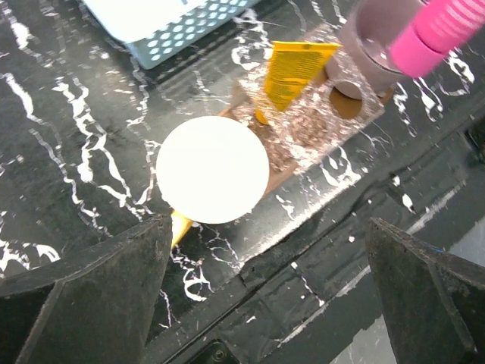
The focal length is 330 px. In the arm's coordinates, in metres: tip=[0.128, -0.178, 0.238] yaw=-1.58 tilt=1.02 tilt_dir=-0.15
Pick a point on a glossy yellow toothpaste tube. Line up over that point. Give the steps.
Glossy yellow toothpaste tube: pixel (298, 58)
Where the gripper would land: (227, 225)
Gap right in the picture ≈ 0.035 m
Gap up in the picture ≈ 0.115 m
Picture right, in the arm's axes = (cos(yaw), sin(yaw)) = (cos(-1.58), sin(-1.58)) = (-0.009, -1.000)
Picture up, in the arm's axes = (-sin(yaw), cos(yaw)) = (1.000, -0.009)
Move = gap right × picture right + gap up × picture up = 0.035 × (-0.009, -1.000) + 0.115 × (1.000, -0.009) = (0.115, -0.036) m
New position = tip + move = (0.128, -0.178) + (0.115, -0.036) = (0.243, -0.214) m
Distance to move = √(0.115² + (-0.036)²) = 0.121 m
Lined up to begin with (within 0.02 m)? 0.121 ≥ 0.02, so no
